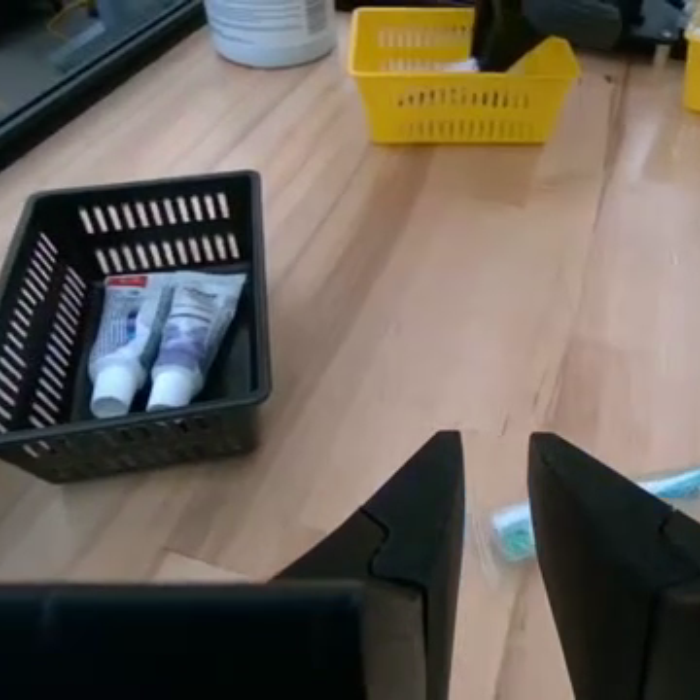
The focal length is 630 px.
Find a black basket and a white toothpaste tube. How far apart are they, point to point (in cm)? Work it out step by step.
Black basket: at (166, 224), depth ~ 33.2 cm
White toothpaste tube: at (209, 292), depth ~ 32.6 cm
Difference in the image plane ~ 4.5 cm
Depth difference = 33.2 - 32.6 = 0.6 cm
Total distance = sqrt(difference in the image plane**2 + depth difference**2) = sqrt(4.5**2 + 0.6**2) = 4.5 cm
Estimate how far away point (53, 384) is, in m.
0.280
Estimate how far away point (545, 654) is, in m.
0.224
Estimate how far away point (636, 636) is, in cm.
6.2
